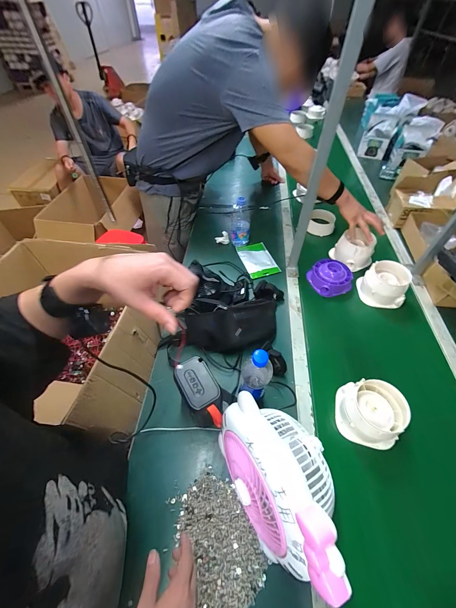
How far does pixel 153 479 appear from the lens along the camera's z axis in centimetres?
53.7

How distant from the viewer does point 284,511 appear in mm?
333

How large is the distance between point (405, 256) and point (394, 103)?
1.082 metres

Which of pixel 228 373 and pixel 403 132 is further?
pixel 403 132

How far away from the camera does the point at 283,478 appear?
339 millimetres

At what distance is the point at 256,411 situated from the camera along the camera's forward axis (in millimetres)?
405

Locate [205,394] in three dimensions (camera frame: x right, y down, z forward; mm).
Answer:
(-45, 184, 505)

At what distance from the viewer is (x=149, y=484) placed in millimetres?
531

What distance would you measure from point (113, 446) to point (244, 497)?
291mm

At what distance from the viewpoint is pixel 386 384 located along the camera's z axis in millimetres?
596

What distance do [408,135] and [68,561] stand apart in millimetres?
1798

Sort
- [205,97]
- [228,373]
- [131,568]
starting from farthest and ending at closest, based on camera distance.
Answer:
1. [205,97]
2. [228,373]
3. [131,568]

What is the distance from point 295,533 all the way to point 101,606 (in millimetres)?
239

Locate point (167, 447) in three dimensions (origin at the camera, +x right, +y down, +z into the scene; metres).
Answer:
(-0.141, 0.332, 0.574)

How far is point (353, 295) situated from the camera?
34.67 inches

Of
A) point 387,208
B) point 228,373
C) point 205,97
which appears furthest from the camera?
point 387,208

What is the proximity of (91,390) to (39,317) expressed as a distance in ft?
0.849

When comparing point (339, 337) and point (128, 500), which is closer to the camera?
point (128, 500)

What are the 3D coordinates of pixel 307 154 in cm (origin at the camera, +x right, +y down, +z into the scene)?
(24.1, -45.7, 75.7)

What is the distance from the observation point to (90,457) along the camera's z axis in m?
0.453

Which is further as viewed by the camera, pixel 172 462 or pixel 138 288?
pixel 172 462

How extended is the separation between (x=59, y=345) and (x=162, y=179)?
82.5cm

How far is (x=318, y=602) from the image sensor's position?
0.438 meters
